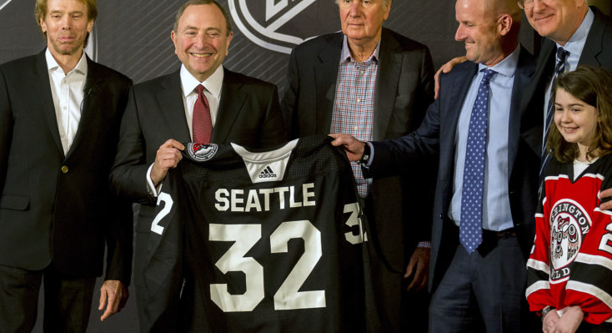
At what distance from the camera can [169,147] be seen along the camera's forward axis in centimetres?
636

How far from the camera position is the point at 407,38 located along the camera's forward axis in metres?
7.42

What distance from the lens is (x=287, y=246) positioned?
644 centimetres

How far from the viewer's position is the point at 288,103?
756cm

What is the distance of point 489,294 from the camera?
642cm

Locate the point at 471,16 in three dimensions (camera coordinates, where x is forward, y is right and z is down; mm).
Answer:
(6766, 623, -565)

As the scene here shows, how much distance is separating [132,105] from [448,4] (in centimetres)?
191

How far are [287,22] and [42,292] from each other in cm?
177

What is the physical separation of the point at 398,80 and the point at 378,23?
253mm

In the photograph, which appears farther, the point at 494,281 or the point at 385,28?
the point at 385,28

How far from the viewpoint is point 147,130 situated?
270 inches

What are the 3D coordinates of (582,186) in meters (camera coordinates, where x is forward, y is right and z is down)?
(5.61, 0.86, 0.06)

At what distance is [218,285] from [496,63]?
1349 mm

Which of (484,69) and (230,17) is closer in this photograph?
(484,69)

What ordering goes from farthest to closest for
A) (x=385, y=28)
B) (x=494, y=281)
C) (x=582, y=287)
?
1. (x=385, y=28)
2. (x=494, y=281)
3. (x=582, y=287)

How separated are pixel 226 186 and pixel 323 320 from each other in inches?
23.3

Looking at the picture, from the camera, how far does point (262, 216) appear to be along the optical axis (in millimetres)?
6470

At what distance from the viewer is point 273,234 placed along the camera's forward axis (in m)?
6.46

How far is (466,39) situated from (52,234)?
1.75 metres

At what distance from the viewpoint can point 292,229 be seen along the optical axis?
6451mm

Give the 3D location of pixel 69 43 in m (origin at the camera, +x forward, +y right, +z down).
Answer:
(6.99, -0.92, -0.48)

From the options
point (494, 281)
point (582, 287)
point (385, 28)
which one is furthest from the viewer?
point (385, 28)
